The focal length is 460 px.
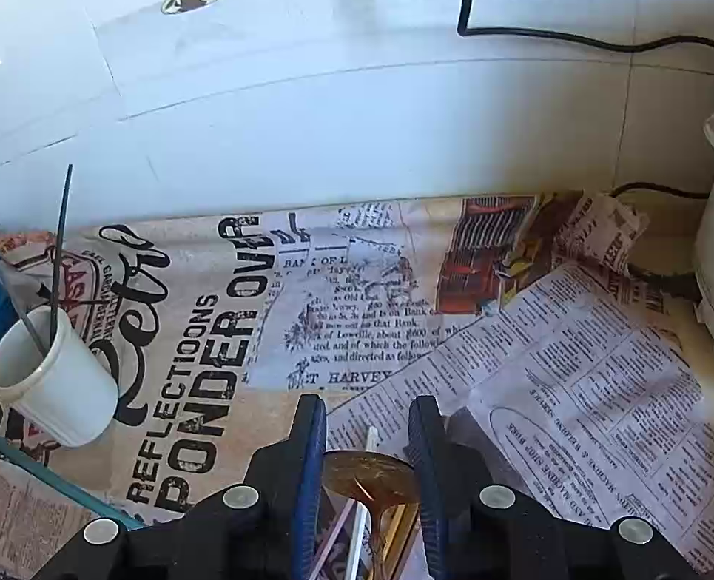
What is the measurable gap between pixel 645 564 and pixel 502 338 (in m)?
0.296

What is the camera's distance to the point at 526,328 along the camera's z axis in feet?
1.135

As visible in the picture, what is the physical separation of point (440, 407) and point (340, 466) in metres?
0.202

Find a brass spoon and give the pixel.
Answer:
[371,476]

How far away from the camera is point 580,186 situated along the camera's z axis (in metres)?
0.378

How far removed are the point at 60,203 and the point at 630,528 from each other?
56.9cm

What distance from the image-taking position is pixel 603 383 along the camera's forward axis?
0.297 m

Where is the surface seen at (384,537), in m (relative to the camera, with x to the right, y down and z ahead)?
(0.016, 0.148, 0.246)

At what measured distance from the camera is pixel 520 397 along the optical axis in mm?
304

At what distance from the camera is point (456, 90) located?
0.334m

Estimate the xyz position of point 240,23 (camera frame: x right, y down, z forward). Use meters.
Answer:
(-0.092, -0.209, 0.306)

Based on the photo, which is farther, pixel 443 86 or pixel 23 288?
pixel 23 288

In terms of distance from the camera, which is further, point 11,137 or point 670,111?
point 11,137

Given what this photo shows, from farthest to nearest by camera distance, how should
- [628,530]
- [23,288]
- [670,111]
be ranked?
[23,288]
[670,111]
[628,530]

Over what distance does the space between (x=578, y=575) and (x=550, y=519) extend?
0.040 ft

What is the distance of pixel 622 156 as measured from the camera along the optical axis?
349 millimetres

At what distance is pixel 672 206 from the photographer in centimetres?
35.4

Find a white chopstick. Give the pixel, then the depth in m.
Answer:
[348, 572], 0.237 m

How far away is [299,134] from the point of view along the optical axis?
1.235 ft
